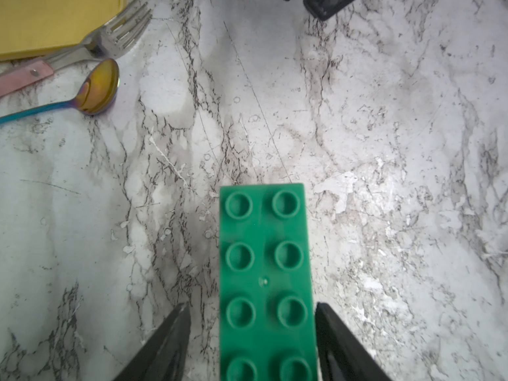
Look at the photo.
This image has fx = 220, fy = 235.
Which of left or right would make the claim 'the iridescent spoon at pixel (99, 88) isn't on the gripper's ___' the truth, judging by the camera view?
right

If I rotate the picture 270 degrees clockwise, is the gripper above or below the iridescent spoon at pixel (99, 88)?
above

